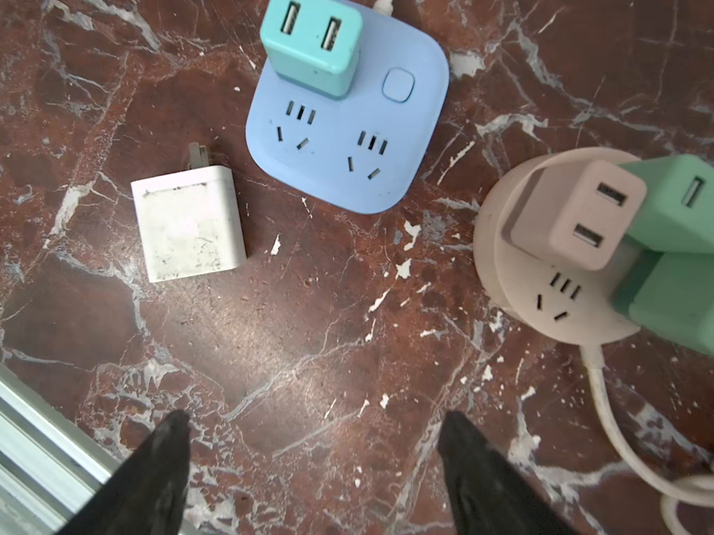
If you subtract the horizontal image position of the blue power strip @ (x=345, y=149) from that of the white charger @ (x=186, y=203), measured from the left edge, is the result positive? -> No.
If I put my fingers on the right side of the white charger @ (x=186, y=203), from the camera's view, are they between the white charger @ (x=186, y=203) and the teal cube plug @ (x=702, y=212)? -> Yes.
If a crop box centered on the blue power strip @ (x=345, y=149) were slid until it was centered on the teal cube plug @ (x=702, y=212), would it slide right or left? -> Right.
